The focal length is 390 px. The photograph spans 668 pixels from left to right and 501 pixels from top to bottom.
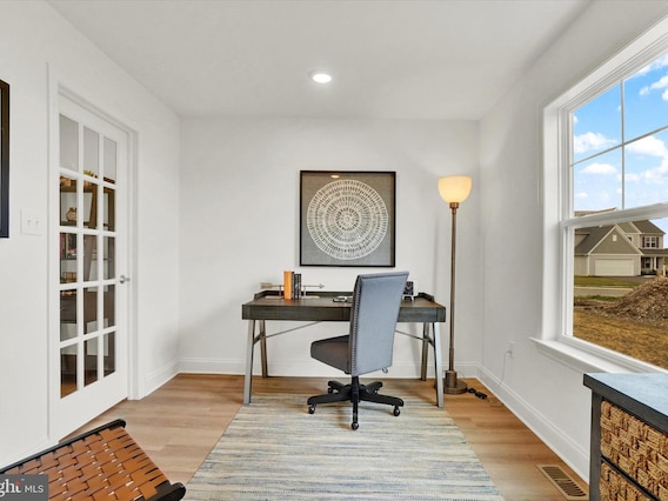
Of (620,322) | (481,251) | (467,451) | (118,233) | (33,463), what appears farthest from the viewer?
(481,251)

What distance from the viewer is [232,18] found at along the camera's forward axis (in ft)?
6.85

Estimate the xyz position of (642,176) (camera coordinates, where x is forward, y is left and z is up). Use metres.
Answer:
(1.70, -1.39, 0.33)

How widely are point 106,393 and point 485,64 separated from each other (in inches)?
135

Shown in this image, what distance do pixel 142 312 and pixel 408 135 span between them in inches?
108

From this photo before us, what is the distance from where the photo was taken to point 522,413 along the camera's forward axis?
2.59 m

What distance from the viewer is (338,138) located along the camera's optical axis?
3588 millimetres

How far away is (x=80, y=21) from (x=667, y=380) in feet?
10.2

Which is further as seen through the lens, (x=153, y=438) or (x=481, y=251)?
(x=481, y=251)

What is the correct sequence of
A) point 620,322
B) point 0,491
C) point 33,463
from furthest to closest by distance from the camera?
point 620,322, point 33,463, point 0,491

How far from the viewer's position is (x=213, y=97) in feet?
10.3

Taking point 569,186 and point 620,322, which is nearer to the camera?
point 620,322

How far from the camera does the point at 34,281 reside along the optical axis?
201 cm

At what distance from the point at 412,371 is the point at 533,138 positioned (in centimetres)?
221

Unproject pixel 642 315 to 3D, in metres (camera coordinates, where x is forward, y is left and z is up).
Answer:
(1.73, -1.41, -0.30)

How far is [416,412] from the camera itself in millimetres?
2742

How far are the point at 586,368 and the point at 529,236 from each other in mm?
957

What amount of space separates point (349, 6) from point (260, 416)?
8.43ft

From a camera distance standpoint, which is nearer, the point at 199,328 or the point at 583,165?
the point at 583,165

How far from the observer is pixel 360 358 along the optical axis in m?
2.56

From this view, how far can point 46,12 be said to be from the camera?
6.71 ft

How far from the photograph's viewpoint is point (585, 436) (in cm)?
192

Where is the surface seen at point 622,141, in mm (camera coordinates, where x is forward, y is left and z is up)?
(1824, -1393, 524)
